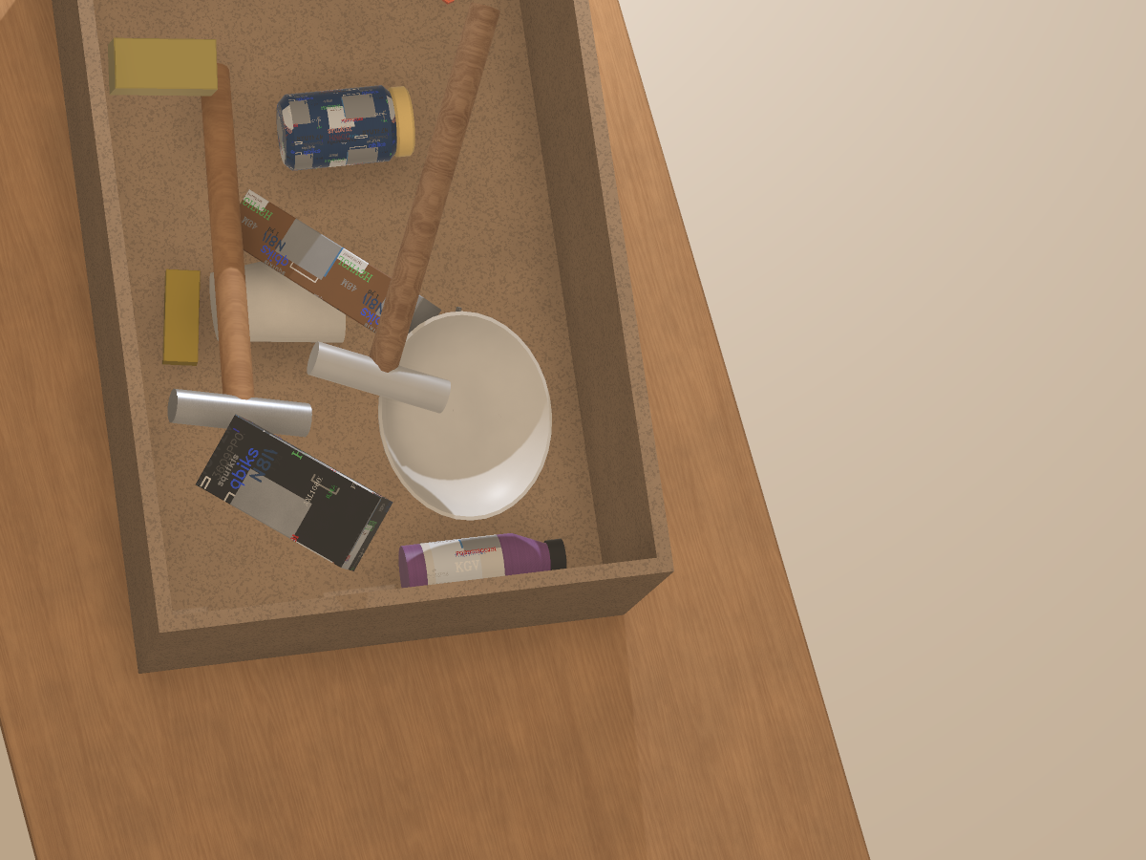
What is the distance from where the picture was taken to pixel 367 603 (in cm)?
339.4

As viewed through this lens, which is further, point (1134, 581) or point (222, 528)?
point (1134, 581)

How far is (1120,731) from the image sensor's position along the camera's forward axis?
4.36 metres

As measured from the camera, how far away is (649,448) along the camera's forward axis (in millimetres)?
3455

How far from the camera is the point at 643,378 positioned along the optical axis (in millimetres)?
3465

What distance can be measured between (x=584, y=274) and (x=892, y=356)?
33.76 inches

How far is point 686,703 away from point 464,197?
457 millimetres

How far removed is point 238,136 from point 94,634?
1.416ft

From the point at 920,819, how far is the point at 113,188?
1.25 m

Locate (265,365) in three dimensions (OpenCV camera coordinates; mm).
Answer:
(-251, -53, 3640)

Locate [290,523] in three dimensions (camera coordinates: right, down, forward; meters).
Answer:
(-0.215, 0.071, 3.398)

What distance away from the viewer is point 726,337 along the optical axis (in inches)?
171.96

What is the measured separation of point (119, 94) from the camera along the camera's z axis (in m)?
3.61

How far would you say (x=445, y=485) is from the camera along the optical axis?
11.650ft

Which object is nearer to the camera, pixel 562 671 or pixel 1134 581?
pixel 562 671

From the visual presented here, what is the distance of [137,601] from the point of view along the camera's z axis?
350.9 cm
